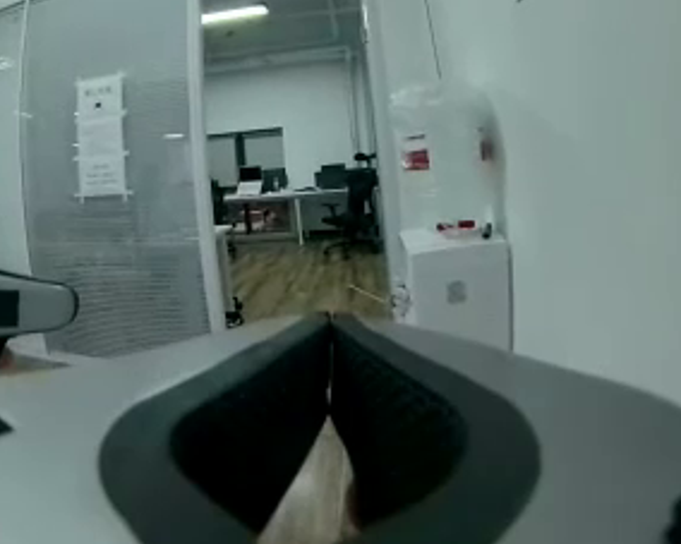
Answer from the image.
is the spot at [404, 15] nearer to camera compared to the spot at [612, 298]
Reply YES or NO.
NO
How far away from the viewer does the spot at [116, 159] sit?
approx. 5.6 feet
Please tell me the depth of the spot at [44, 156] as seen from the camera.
approx. 5.7 feet
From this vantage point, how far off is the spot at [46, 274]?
approx. 6.4 feet
